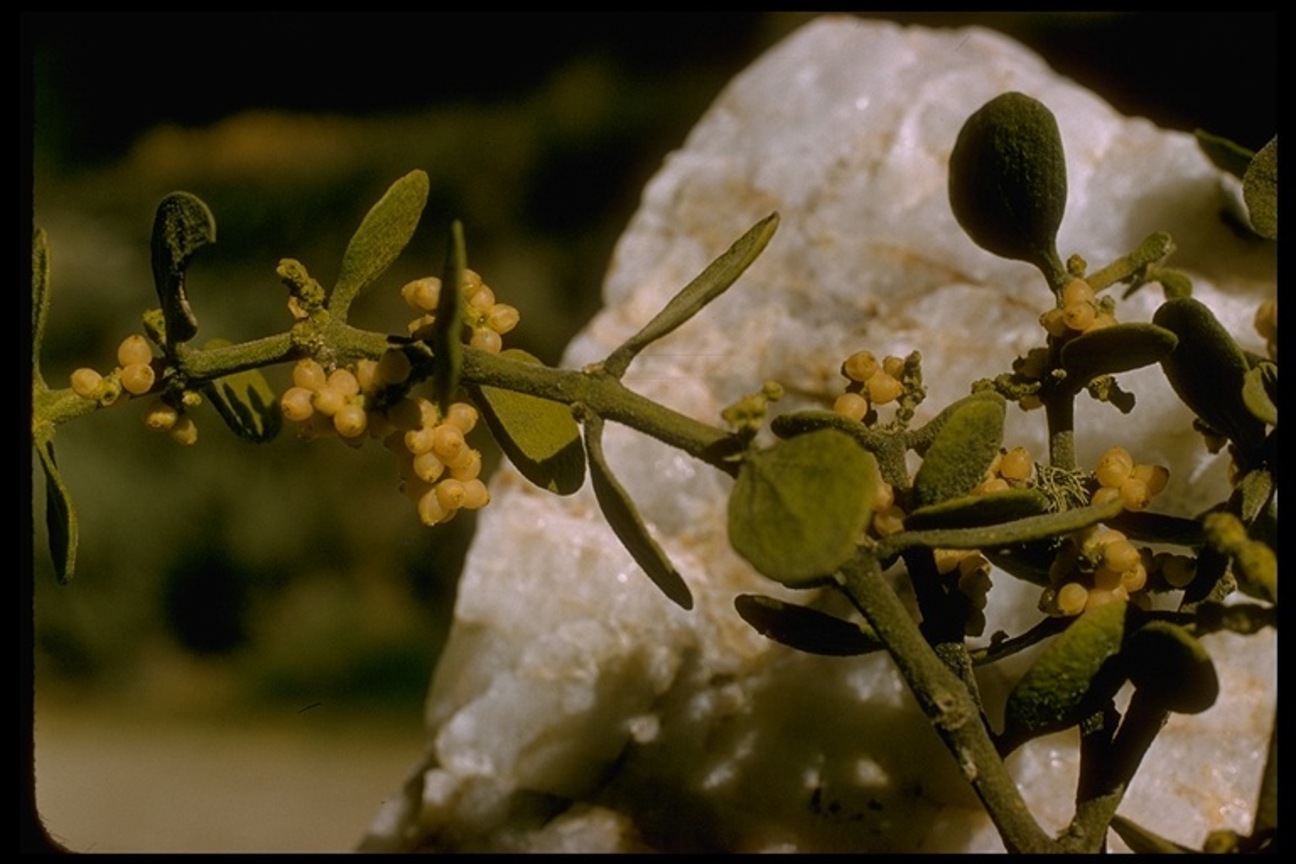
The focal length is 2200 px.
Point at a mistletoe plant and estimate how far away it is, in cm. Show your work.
Position in the image: (817, 464)
Endpoints: (32, 304), (1273, 549)
Size in pixels = sqrt((1273 - 32)**2 + (549 - 304)**2) = 1265 px
Physical size ~ 16.2 cm
Distance from the camera = focal length * physical size / size in pixels = 2200 * 16.2 / 1265 = 28.2 cm
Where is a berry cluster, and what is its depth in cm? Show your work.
Position in the image: (395, 427)
Endpoints: (296, 365), (488, 493)
Size in pixels = sqrt((488 - 296)**2 + (493 - 365)**2) = 231 px
Physical size ~ 3.0 cm
Distance from the camera = focal length * physical size / size in pixels = 2200 * 3.0 / 231 = 28.6 cm
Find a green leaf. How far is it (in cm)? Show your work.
Position in the image: (630, 520)
Endpoints: (586, 417), (684, 608)
Size in pixels = sqrt((684 - 586)**2 + (608 - 417)**2) = 215 px
Physical size ~ 2.7 cm
Distance from the camera = focal length * physical size / size in pixels = 2200 * 2.7 / 215 = 27.6 cm
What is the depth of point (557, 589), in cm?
38.6
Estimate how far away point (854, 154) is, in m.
0.41
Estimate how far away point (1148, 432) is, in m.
0.36
